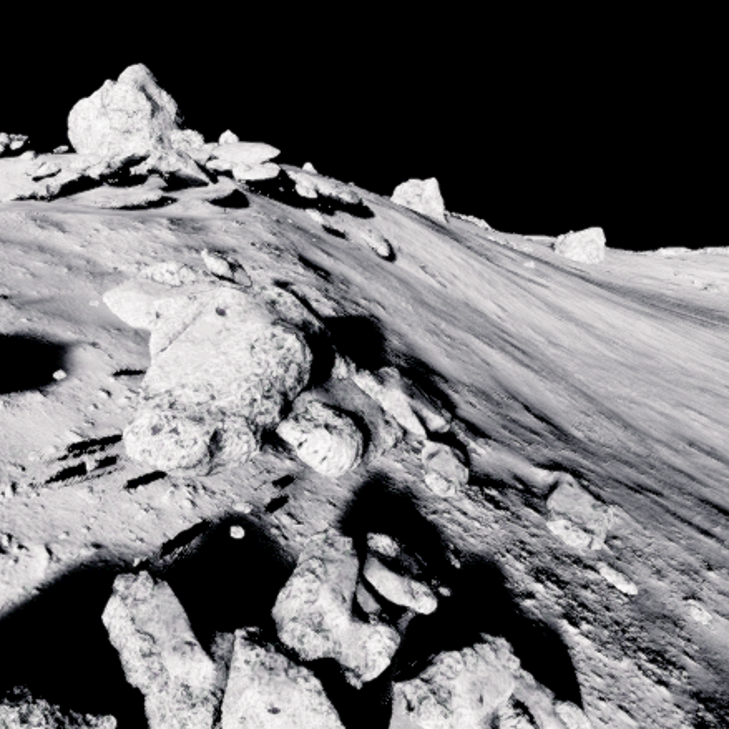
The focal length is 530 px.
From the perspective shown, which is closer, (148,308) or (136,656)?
(136,656)

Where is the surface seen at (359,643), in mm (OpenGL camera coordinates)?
(-32, -1268, -2408)

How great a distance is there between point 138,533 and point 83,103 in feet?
51.3

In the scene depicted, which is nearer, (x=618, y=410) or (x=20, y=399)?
(x=20, y=399)

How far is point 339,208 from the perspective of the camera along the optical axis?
46.5 ft

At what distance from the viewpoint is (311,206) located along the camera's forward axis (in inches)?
524

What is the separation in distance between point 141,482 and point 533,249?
38.9 metres

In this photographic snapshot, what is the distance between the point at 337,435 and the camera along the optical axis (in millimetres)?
3261

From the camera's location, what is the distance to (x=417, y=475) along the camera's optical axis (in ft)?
14.4

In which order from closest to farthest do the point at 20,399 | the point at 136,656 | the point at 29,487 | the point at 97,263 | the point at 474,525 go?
the point at 136,656 < the point at 29,487 < the point at 20,399 < the point at 474,525 < the point at 97,263

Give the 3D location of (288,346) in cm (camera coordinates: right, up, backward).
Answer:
(-49, 11, -329)

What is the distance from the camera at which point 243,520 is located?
3.19 metres

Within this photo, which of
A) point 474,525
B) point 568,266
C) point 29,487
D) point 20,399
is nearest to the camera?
point 29,487

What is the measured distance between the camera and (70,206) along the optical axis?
372 inches

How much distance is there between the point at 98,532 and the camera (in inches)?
106

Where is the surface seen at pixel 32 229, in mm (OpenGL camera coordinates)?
(-4349, 1762, -6561)

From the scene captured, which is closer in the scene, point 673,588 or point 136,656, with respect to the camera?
point 136,656

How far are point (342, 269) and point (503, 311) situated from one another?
5.64m

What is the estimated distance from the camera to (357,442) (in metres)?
3.38

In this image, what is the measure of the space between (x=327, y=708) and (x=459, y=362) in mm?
5698

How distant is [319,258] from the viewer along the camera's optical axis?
8.30 m

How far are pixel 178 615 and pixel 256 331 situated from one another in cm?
174

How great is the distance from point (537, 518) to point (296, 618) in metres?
2.78
